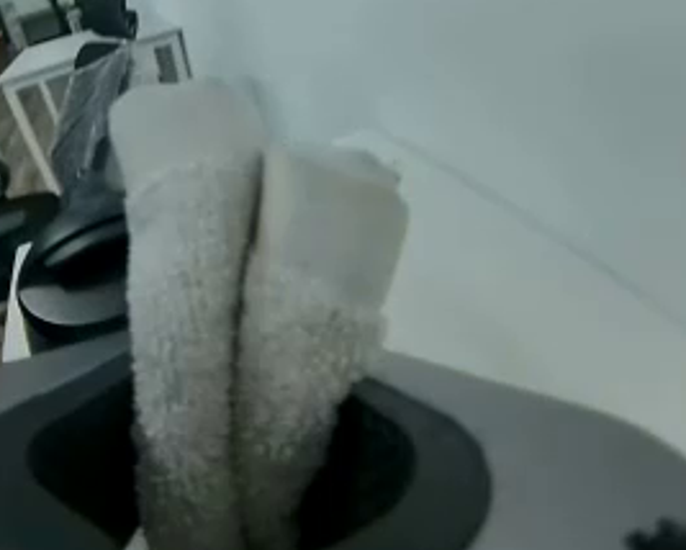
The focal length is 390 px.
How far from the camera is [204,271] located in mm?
74

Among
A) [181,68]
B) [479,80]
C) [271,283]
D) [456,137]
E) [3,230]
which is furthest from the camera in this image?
[181,68]

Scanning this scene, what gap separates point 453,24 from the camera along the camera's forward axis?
387mm

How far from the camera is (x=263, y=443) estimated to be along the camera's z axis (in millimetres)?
85

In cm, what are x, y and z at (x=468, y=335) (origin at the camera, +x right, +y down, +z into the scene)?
(11.2, 5.6, 37.2)

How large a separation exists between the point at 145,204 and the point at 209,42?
1.51 metres

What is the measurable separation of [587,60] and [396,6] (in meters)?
0.26

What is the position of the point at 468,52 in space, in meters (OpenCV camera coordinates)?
(0.155, -0.235, 0.396)

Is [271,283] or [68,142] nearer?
[271,283]

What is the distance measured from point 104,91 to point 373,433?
1.02 m

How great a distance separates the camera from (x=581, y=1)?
0.869ft

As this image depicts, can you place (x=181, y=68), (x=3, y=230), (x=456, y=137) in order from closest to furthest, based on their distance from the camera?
(x=456, y=137) → (x=3, y=230) → (x=181, y=68)

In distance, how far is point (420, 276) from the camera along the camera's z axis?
421 millimetres

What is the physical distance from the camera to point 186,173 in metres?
0.07

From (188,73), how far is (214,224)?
84.54 inches

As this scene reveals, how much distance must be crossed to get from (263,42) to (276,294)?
38.22 inches

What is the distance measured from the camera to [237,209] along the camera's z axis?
0.08 metres

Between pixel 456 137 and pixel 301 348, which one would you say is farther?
pixel 456 137

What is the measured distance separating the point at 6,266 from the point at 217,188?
100.4cm

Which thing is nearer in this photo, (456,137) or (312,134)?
(456,137)

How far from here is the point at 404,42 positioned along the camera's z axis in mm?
468

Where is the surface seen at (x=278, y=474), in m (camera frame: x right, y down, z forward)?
(-0.012, 0.045, 0.090)

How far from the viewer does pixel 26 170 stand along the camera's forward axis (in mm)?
1866
